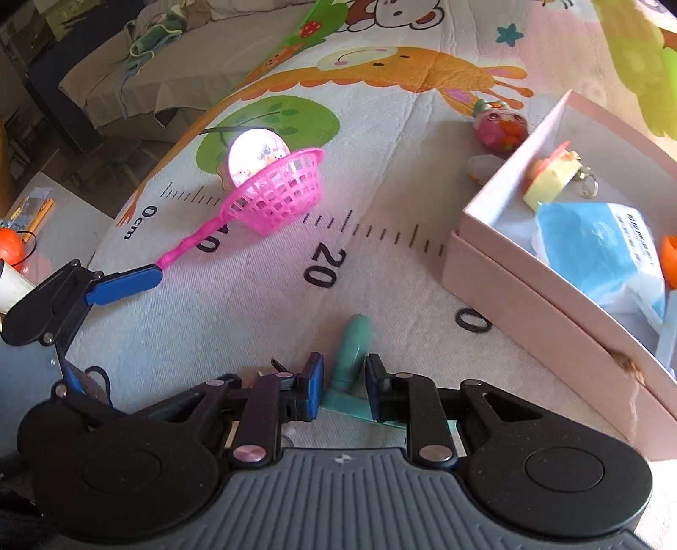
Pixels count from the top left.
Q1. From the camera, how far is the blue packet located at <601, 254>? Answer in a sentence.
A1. The depth is 0.128m.

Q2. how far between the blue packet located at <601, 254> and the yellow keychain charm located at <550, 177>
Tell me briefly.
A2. 0.062m

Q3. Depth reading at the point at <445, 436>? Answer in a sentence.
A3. It's 0.062m away.

